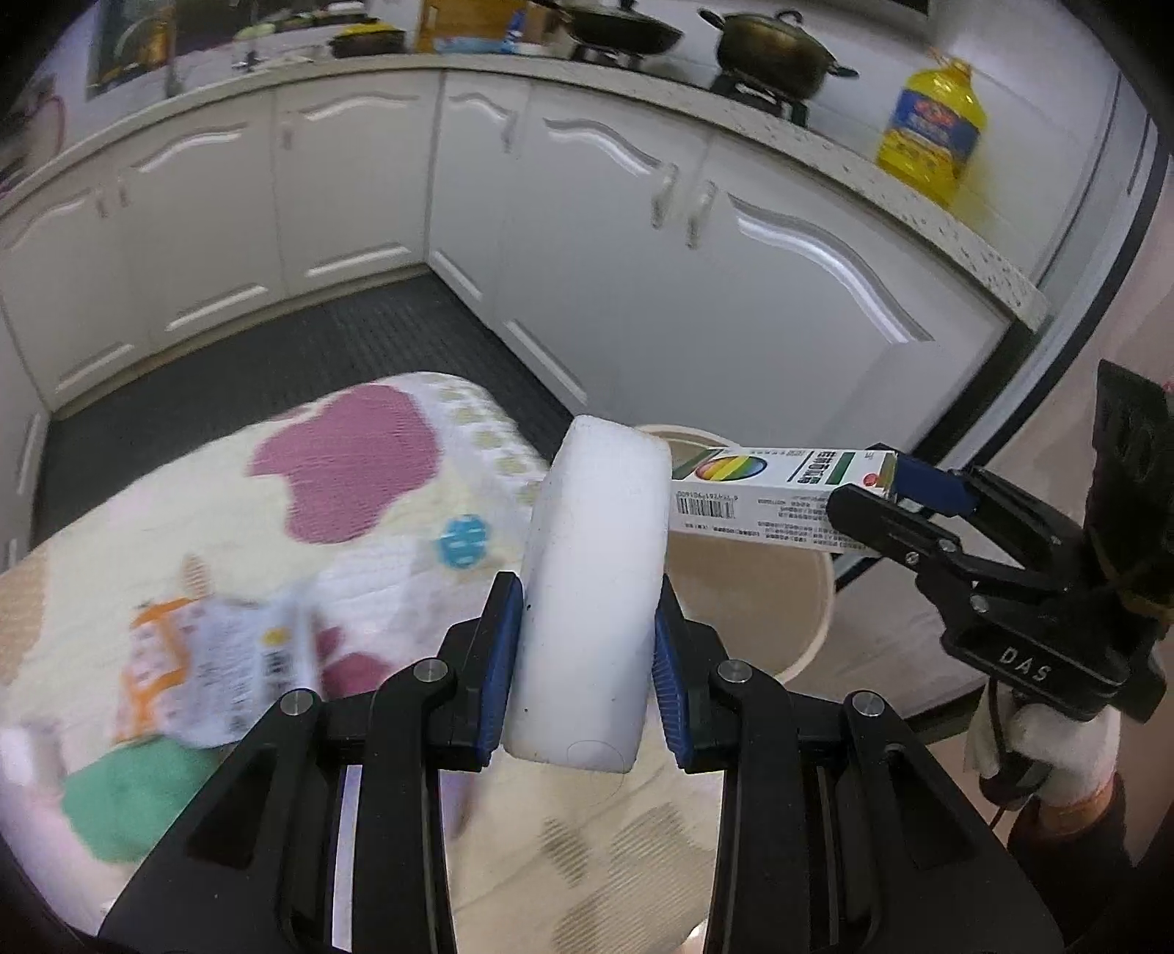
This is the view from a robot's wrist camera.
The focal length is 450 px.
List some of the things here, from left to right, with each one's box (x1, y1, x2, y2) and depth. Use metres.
1. white kitchen cabinet: [275, 70, 440, 294]; 0.858 m
2. white kitchen cabinet: [427, 73, 530, 327]; 0.878 m
3. blue round object: [437, 514, 489, 569]; 0.246 m
4. white kitchen cabinet: [495, 87, 708, 416]; 0.642 m
5. white kitchen cabinet: [614, 136, 1007, 449]; 0.515 m
6. beige plastic bin: [640, 425, 834, 682]; 0.440 m

